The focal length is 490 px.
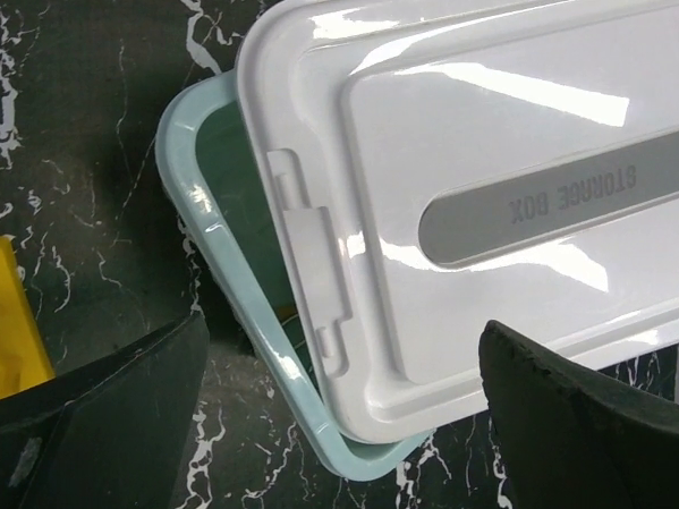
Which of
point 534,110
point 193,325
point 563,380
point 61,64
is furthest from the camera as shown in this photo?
point 61,64

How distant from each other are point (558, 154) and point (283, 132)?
130mm

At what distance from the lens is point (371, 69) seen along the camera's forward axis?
19.7 centimetres

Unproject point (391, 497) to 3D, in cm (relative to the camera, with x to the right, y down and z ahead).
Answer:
(4.9, 22.8, 45.3)

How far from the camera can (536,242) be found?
0.236 metres

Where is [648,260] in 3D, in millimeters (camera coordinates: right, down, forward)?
(165, 3, 256)

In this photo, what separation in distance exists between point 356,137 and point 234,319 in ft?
0.676

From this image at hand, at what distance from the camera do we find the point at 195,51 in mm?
335

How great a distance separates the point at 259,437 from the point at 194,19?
0.306 meters

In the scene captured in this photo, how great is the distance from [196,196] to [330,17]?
0.086 metres

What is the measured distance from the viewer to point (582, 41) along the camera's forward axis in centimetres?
21.9

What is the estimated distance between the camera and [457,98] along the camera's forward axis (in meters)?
0.209

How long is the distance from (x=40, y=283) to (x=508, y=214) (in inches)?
10.70

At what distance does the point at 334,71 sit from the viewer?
19.3 cm

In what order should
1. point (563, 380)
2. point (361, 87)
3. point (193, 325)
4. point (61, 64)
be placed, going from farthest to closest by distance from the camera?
point (61, 64) → point (361, 87) → point (193, 325) → point (563, 380)

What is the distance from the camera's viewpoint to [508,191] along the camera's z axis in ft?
0.741

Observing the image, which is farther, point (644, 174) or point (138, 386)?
point (644, 174)

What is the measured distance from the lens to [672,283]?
0.866 ft

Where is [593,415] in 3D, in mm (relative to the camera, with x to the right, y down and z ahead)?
(41, 26, 78)

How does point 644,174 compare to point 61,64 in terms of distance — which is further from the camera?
point 61,64

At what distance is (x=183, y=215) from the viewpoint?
20.0 centimetres

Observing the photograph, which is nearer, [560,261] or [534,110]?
[534,110]

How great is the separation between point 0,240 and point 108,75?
4.68 inches
